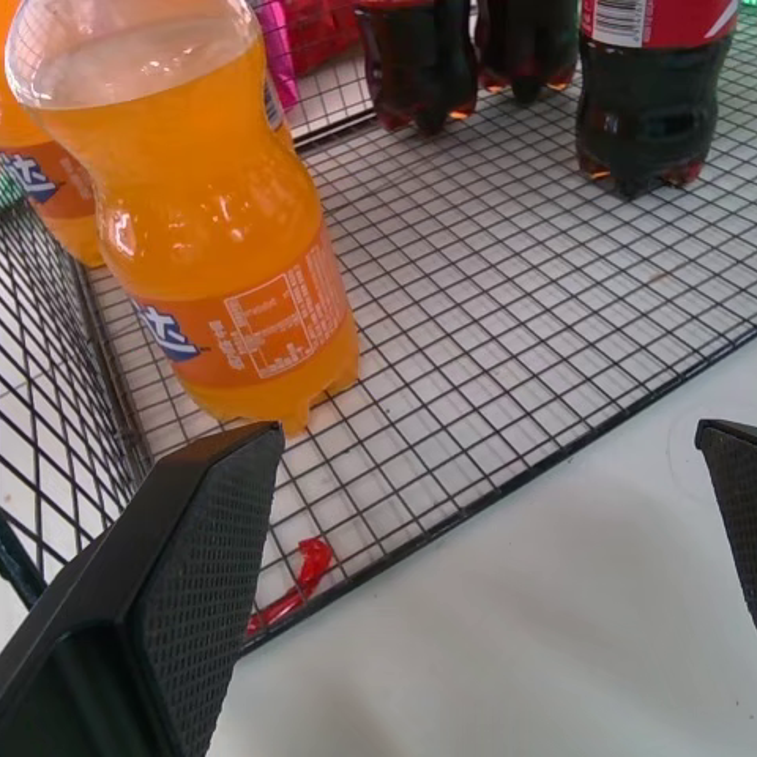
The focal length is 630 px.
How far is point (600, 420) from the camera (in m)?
0.197
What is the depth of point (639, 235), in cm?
26.0
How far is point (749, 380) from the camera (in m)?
0.199
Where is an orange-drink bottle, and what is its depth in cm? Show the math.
Location: (215, 237)
Opposite edges: (101, 250), (292, 145)
Apparent span = √((292 - 101)² + (250 - 145)²) = 218 px
Physical span ≈ 6.0 cm
Depth = focal length · physical span / apparent span = 630 · 6.0 / 218 = 17.3 cm
